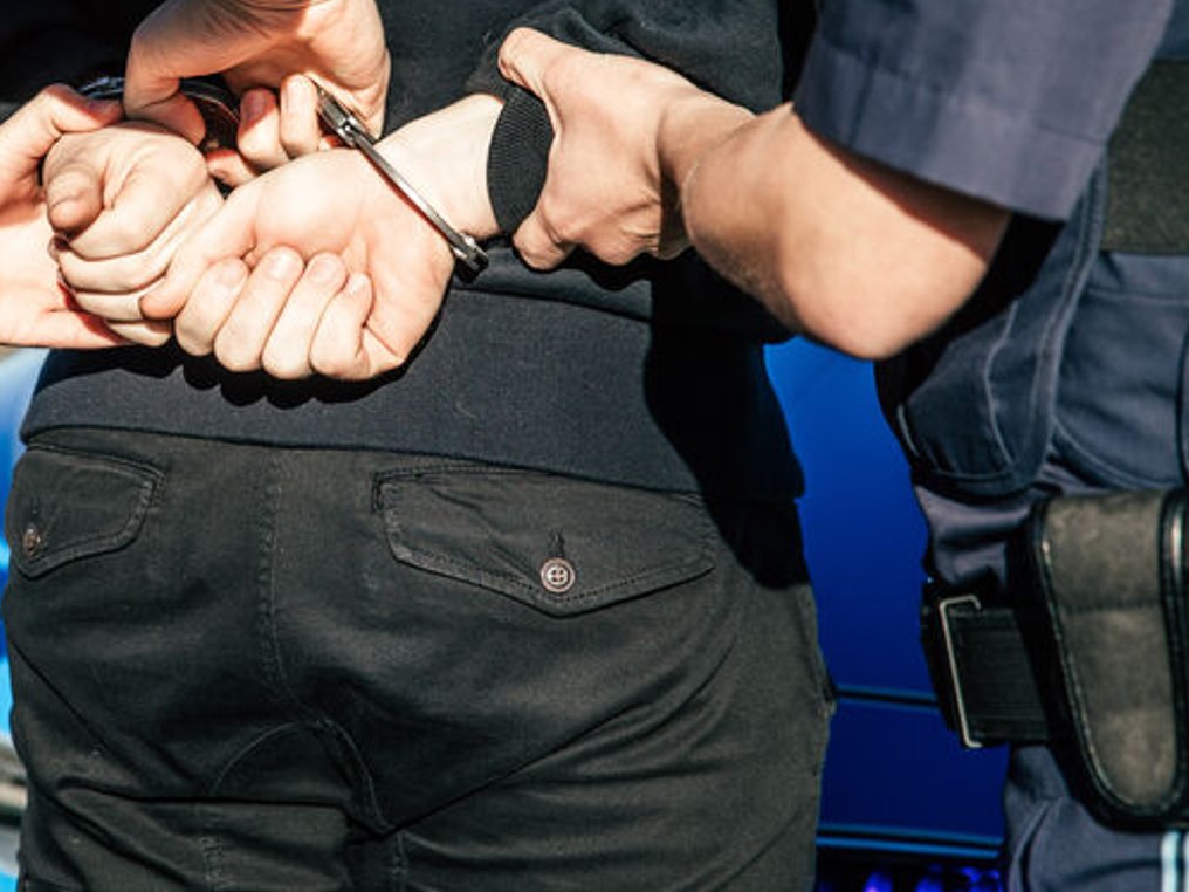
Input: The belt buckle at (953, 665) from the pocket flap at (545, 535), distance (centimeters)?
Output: ~18.0cm
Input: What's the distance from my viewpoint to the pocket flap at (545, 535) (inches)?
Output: ~54.6in
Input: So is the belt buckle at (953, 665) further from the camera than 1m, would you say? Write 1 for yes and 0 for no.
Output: 1
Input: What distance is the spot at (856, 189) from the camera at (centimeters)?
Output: ~120.7cm
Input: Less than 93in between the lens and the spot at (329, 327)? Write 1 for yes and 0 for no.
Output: 1
